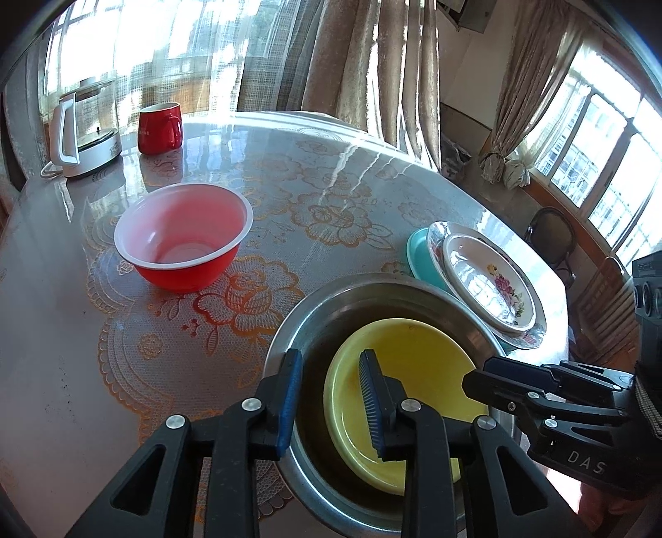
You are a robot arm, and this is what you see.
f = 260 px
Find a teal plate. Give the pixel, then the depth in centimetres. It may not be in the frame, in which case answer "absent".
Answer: <418, 253>, 28 cm
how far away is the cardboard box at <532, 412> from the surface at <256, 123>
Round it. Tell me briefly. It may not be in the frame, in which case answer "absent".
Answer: absent
